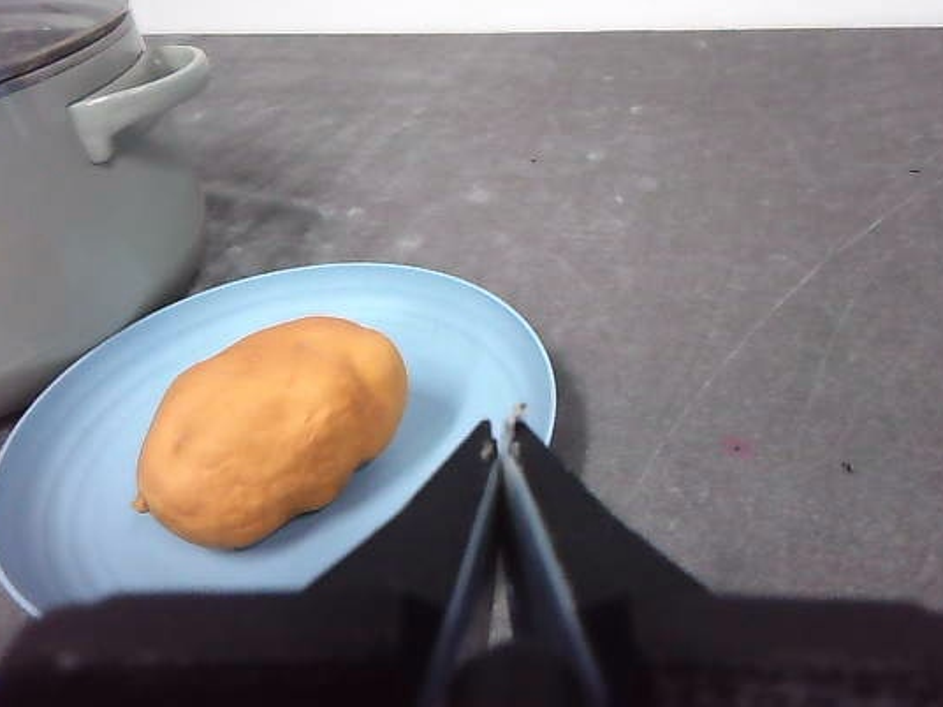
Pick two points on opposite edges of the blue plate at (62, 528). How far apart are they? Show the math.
Actual size ~ 20.1 cm
Edges: (2, 584), (488, 294)
Apparent size = sqrt((488 - 2)**2 + (584 - 294)**2) = 566 px
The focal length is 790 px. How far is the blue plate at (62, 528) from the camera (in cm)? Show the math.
Distance = focal length * actual size / apparent size = 790 * 20.1 / 566 = 28.1 cm
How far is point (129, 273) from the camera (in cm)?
34.2
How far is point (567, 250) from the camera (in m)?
0.419
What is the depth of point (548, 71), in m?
0.659
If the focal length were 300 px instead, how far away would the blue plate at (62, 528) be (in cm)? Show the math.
Distance = focal length * actual size / apparent size = 300 * 20.1 / 566 = 10.7 cm
